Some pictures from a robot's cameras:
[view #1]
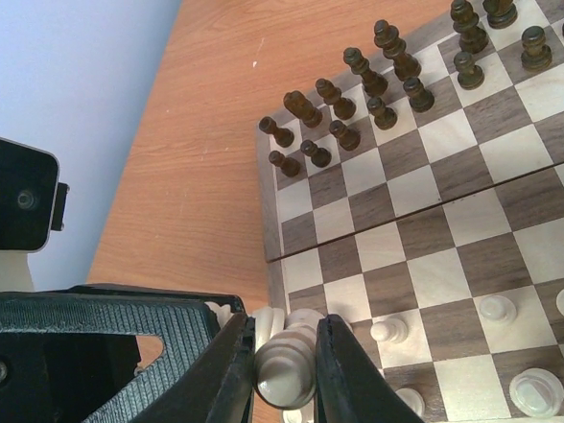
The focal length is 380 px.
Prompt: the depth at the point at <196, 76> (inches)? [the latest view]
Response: 20.0 in

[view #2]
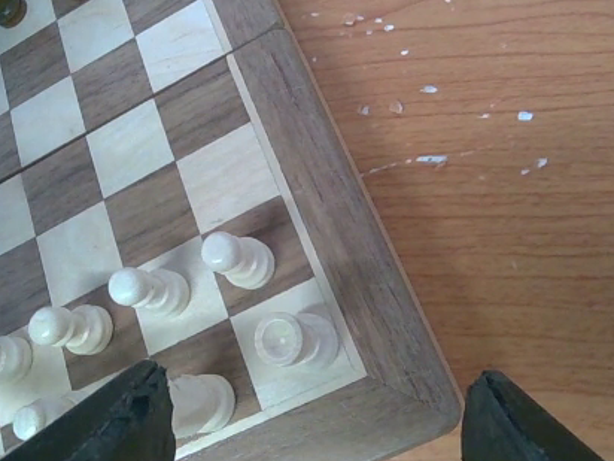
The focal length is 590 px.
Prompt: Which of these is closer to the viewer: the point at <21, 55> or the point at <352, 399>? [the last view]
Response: the point at <352, 399>

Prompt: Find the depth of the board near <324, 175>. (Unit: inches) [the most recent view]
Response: 7.4 in

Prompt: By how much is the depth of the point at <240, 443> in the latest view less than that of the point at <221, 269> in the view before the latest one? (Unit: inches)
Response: 7.6 in

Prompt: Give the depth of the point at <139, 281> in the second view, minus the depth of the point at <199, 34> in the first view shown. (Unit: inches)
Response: -14.5 in

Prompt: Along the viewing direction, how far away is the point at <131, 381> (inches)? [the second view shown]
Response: 3.2 in

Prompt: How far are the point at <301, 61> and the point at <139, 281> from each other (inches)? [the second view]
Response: 3.6 in

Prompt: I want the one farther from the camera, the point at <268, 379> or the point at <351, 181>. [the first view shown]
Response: the point at <351, 181>

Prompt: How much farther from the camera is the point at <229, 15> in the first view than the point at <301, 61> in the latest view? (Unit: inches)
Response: 11.9 in

